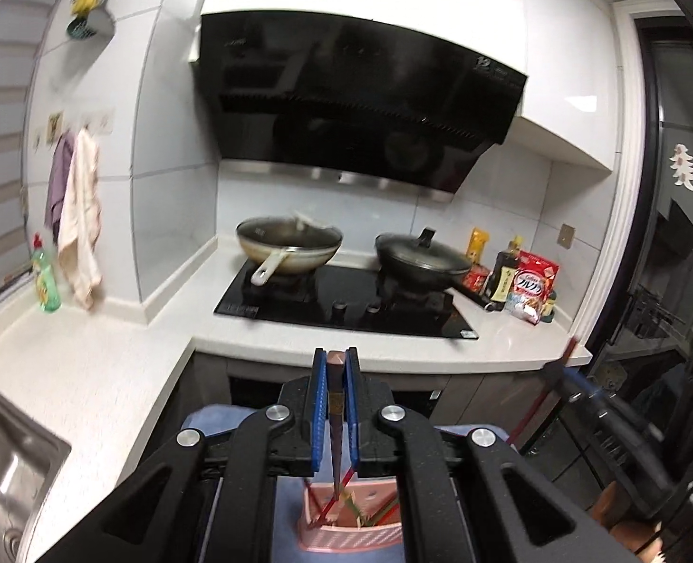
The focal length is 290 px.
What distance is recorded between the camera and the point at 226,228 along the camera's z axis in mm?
1105

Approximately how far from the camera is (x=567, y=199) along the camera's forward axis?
0.98 metres

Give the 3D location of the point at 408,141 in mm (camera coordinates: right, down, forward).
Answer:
(206, -455, 865)

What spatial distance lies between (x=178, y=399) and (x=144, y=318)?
0.698ft

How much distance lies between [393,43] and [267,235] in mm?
624

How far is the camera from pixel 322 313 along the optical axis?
802 millimetres

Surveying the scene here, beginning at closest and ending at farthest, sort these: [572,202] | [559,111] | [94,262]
[94,262]
[559,111]
[572,202]

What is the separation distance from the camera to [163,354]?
1.730 ft

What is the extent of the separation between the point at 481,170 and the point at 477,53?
1.980 ft

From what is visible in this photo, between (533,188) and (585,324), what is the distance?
0.66 metres

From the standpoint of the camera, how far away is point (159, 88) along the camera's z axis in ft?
1.49

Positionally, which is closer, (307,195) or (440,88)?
(440,88)

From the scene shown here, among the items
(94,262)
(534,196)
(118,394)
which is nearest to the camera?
(118,394)

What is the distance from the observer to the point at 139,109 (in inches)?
16.02

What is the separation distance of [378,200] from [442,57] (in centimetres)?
62.1

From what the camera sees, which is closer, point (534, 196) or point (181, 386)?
point (181, 386)

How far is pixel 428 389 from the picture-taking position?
750mm

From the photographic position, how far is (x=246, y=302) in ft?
2.54

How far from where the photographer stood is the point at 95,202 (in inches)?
18.03

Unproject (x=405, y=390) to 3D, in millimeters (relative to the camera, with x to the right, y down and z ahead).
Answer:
(161, 293, 741)

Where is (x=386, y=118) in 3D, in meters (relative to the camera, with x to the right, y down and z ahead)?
(0.125, -0.492, 0.779)

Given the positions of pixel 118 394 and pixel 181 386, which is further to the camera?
pixel 181 386

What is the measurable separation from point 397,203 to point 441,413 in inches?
30.82
